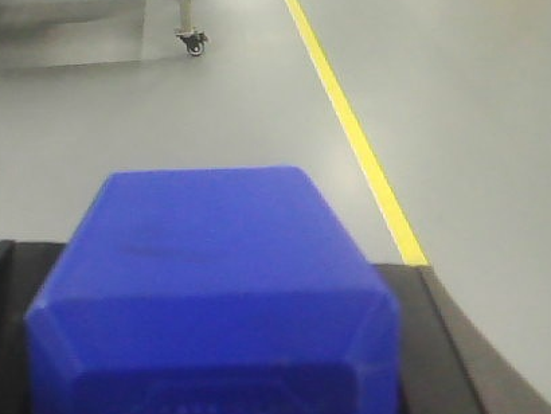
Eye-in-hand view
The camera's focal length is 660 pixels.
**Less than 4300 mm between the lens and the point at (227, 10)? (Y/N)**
Y

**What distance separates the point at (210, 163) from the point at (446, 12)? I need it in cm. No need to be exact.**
146

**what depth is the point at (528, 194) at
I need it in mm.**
1845

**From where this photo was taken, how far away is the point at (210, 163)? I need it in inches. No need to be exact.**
78

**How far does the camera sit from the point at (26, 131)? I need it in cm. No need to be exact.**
214

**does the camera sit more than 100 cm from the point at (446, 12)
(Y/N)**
Y

